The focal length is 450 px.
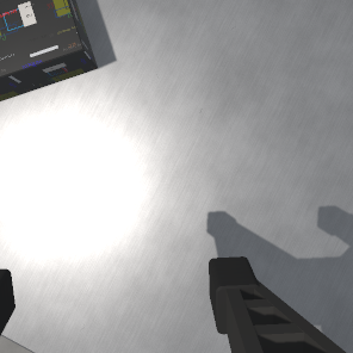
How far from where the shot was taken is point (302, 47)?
0.353 meters

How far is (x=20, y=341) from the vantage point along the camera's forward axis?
1.159 feet

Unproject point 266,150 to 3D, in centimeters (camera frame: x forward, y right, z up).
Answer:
(35.3, 7.0, 2.0)

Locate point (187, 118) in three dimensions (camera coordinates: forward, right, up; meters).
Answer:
(0.353, 0.009, 0.046)

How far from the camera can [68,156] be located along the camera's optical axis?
13.90 inches

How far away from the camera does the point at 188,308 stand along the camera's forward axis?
35.3cm

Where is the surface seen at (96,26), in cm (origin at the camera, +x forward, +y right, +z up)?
(35.3, -6.5, 12.1)

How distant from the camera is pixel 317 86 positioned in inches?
13.88

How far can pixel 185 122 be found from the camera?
353 millimetres

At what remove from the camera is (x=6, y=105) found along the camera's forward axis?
1.159 ft

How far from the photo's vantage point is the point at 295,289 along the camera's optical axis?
353 mm

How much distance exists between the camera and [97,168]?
353 mm
